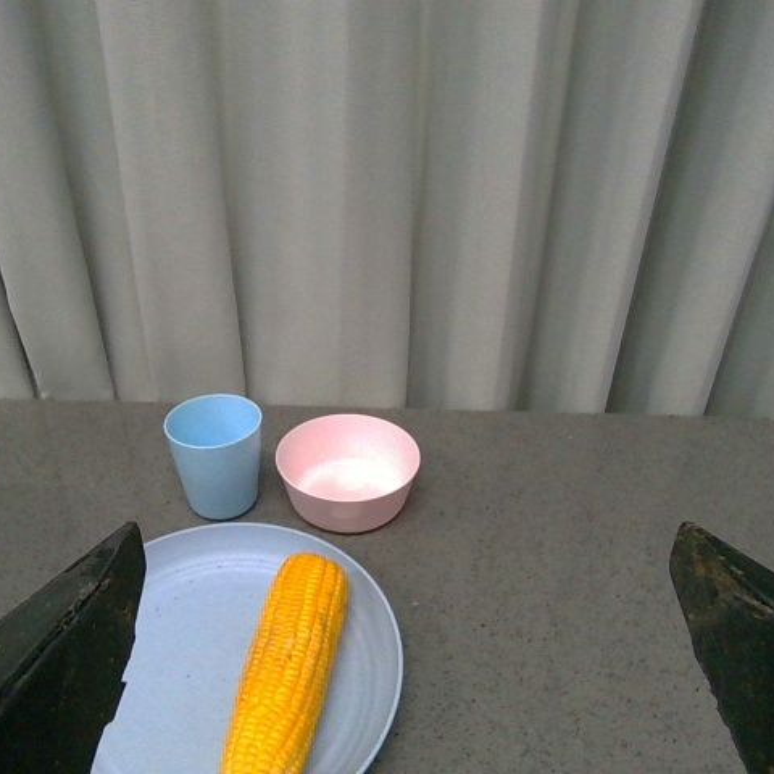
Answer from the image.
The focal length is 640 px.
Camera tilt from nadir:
60°
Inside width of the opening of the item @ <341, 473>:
11.2 cm
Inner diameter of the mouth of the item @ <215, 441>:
7.0 cm
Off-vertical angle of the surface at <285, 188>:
3°
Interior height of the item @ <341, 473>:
4.2 cm
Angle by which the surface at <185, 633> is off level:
1°
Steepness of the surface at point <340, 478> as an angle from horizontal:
6°
